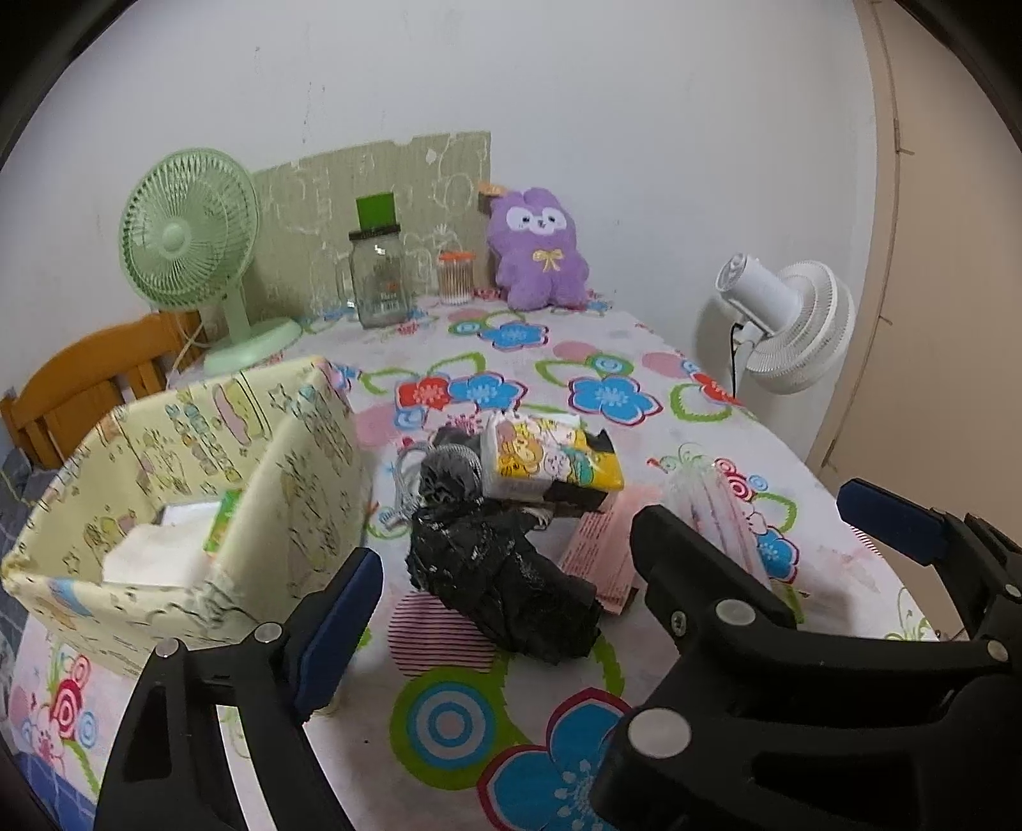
Q: Hey, how wide's the yellow cartoon tissue pack @ (534,459)? Use metres.
A: 0.076 m.
Q: which one is more distant the black plastic bag @ (470,555) or the purple plush
A: The purple plush.
Q: How far from the camera would you say the yellow cartoon tissue pack @ (534,459) is? Use metres.
A: 0.192 m.
Q: Calculate the distance from the black plastic bag @ (470,555) to the purple plush @ (541,270). Use metres.
A: 0.445 m.
